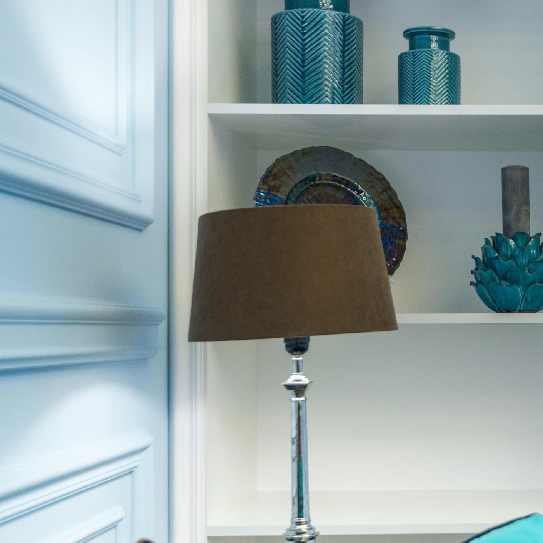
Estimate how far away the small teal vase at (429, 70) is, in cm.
168.4
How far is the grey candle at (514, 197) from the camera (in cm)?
167.0
